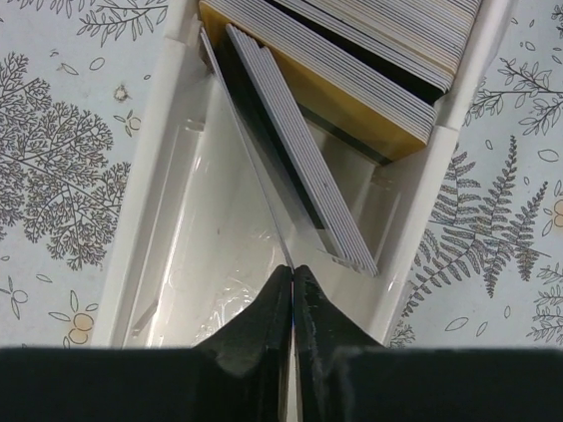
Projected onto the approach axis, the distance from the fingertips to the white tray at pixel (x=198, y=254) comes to 35 mm.
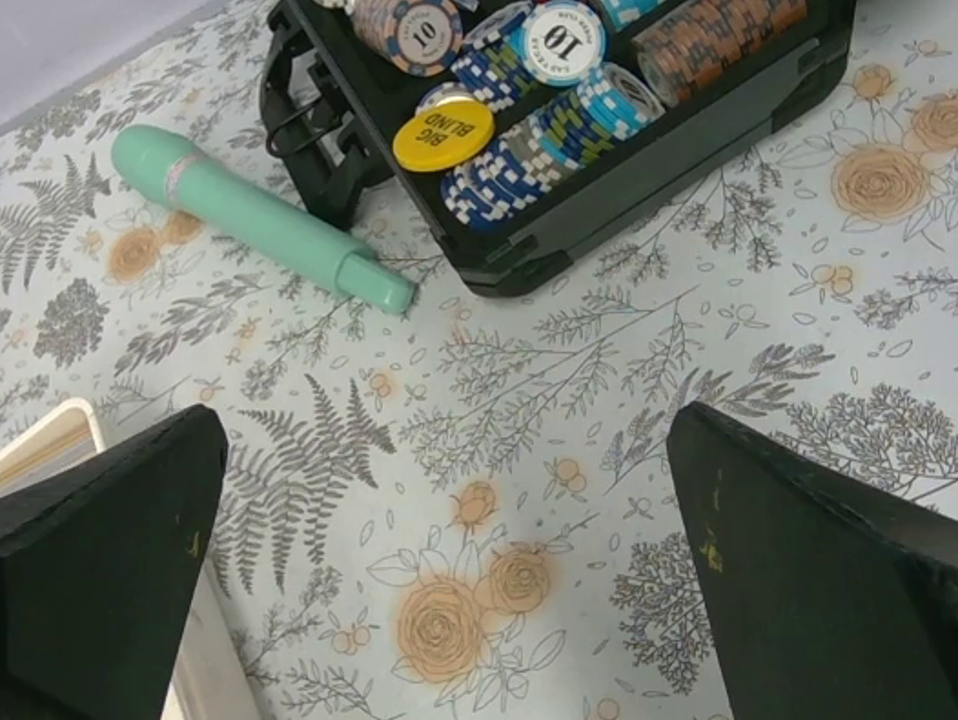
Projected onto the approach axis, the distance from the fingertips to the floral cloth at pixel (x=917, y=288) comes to 142 mm.
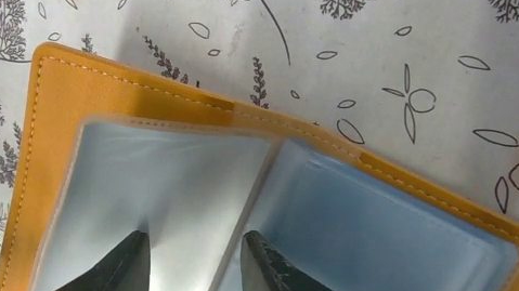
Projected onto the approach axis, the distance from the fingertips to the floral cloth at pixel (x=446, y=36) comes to 26 mm.
